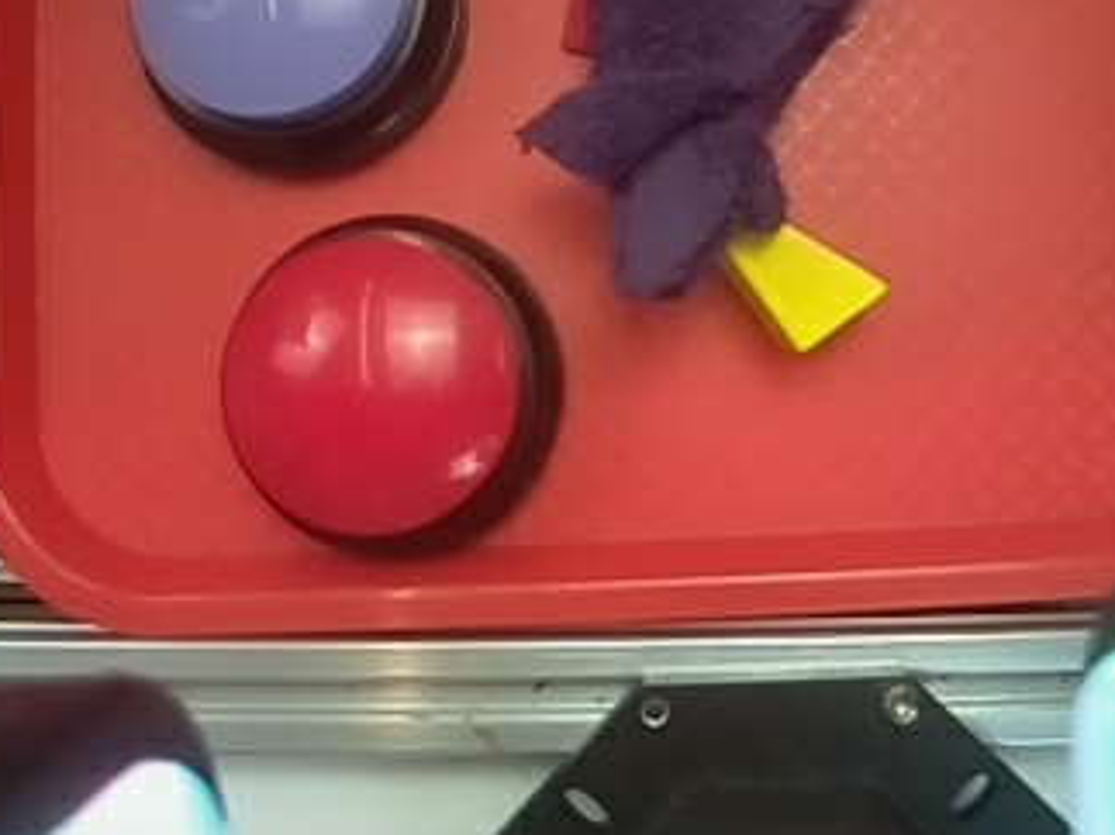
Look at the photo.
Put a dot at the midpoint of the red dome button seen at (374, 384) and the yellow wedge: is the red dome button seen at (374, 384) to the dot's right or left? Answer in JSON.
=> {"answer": "left"}
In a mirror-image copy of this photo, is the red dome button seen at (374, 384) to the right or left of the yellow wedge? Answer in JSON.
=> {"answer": "right"}
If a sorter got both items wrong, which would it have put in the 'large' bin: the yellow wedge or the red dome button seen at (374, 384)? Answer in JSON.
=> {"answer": "the yellow wedge"}
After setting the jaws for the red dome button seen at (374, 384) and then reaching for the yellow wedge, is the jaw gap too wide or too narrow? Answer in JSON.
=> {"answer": "too wide"}
